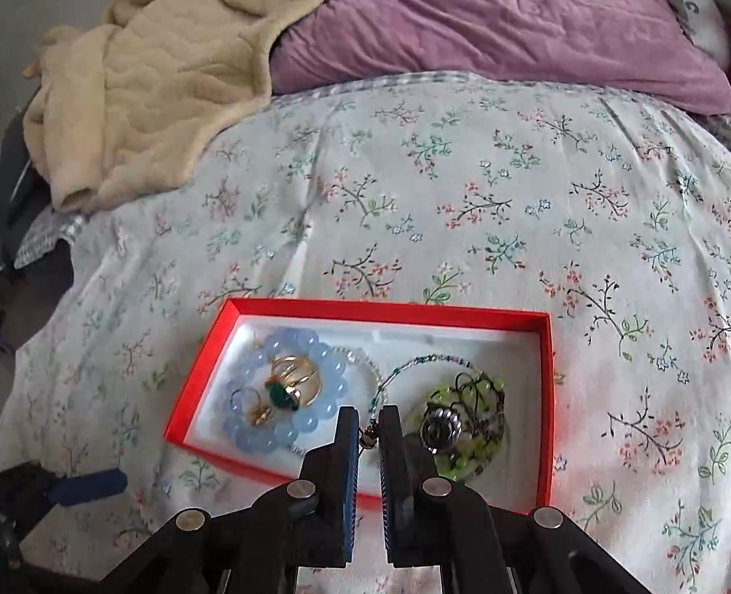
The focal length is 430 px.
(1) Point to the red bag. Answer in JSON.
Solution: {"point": null}
(2) Is the spot at (529, 180) less than 16 centimetres out from the lens? Answer in JSON.
Solution: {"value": false}
(3) At what distance from the camera does the spot at (268, 286) appear (centimetres)? Answer in JSON.
Solution: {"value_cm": 27.8}
(4) Find the beige blanket. Give the pixel, then the depth in centimetres. Answer in JSON.
Solution: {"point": [146, 77], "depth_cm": 53.3}
(5) Find the box. Give the pixel, then the depth in centimetres. Answer in JSON.
Solution: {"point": [381, 308], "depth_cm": 18.2}
